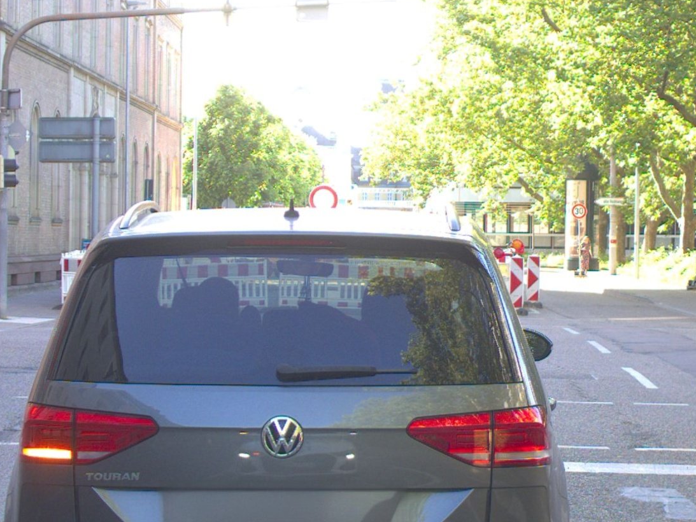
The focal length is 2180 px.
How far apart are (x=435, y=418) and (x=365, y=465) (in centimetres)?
26

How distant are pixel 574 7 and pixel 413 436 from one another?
190 feet

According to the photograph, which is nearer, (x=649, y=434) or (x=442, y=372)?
(x=442, y=372)

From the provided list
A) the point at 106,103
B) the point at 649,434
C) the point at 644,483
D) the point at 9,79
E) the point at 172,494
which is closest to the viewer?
the point at 172,494

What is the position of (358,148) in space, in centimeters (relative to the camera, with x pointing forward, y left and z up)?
(4366, -20, 223)

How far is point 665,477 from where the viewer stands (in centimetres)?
1391

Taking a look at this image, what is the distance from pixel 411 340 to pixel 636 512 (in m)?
6.25

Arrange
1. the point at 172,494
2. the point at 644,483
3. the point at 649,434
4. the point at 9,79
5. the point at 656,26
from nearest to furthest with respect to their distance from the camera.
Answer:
the point at 172,494 → the point at 644,483 → the point at 649,434 → the point at 9,79 → the point at 656,26

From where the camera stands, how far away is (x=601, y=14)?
5863 cm

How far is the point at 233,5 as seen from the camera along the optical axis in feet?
127

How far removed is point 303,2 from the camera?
38.7 meters

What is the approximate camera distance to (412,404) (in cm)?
614

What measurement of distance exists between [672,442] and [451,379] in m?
10.3

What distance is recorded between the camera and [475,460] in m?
6.14

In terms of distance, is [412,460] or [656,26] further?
[656,26]

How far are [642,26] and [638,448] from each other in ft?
137

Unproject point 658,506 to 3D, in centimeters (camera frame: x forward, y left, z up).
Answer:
(1235, -176, -138)

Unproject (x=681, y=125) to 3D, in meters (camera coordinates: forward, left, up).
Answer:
(72.09, -11.06, 4.47)

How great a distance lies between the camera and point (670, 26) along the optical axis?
5626cm

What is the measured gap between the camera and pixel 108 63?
61610mm

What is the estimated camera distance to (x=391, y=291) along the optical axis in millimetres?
6336

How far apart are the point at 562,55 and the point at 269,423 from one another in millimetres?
56993

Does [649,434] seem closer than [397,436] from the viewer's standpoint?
No
